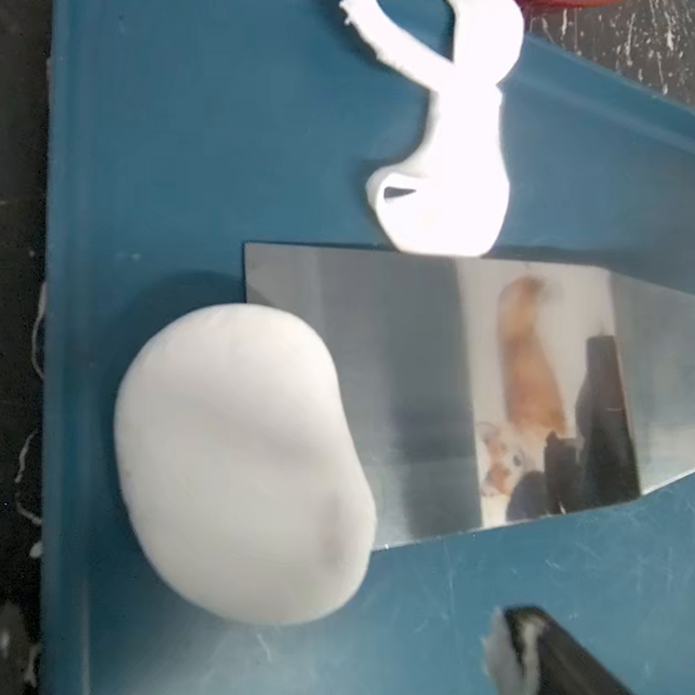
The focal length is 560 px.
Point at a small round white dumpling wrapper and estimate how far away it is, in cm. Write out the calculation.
Pixel: (247, 494)
Opposite edges: (125, 502), (351, 437)
Apparent span = √((351 - 125)² + (502 - 437)²) = 235 px
Physical span ≈ 5.2 cm
Distance = focal length · physical span / apparent span = 560 · 5.2 / 235 = 12.4 cm
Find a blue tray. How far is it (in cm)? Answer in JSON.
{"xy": [230, 115], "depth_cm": 14.2}
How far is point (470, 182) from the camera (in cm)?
17.7
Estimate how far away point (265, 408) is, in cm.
12.4
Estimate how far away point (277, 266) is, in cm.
13.8
